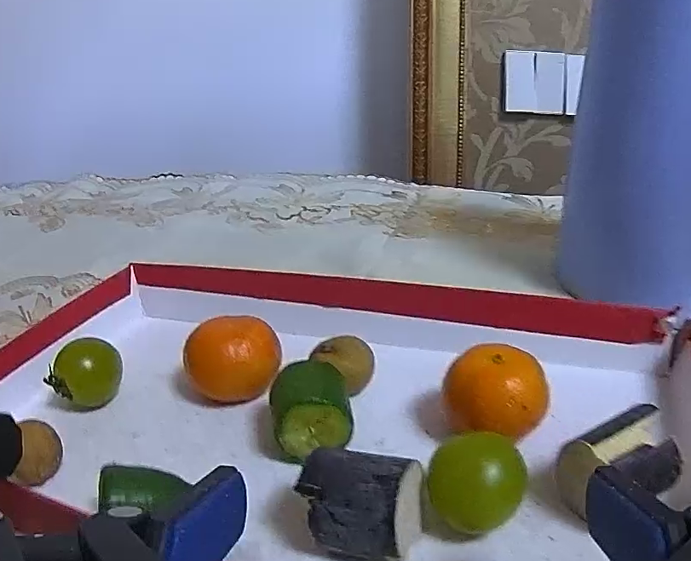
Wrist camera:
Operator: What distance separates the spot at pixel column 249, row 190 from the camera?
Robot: 667 millimeters from the camera.
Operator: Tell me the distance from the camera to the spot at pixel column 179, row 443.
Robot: Close to 265 millimeters.
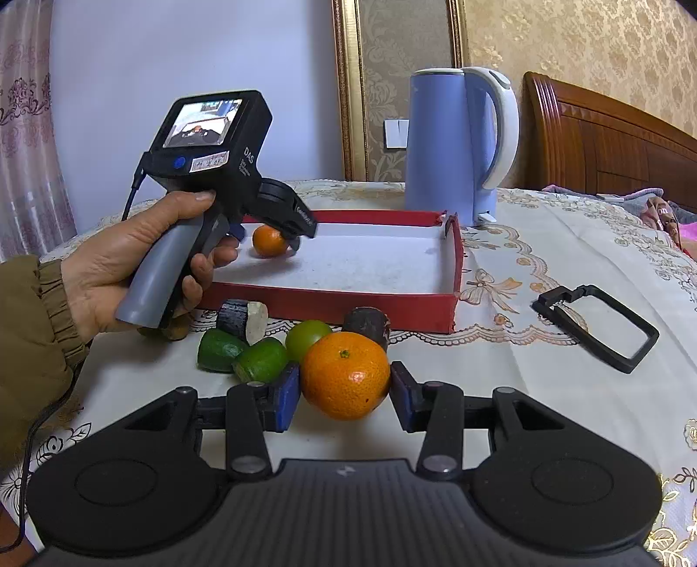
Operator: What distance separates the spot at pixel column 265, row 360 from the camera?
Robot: 192 millimeters from the camera.
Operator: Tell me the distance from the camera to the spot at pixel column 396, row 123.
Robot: Close to 892 millimeters.
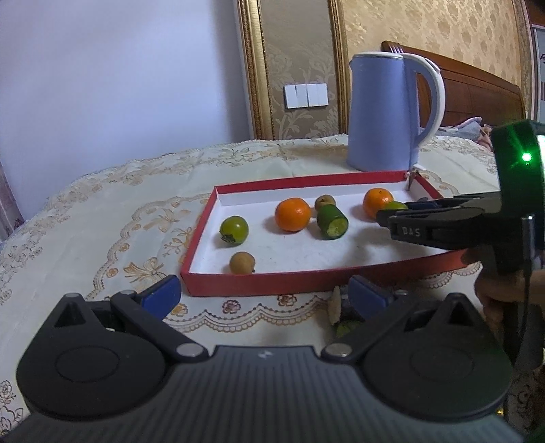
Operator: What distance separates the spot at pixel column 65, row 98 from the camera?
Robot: 716 millimeters from the camera.
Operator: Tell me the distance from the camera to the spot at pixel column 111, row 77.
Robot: Close to 750 millimeters.
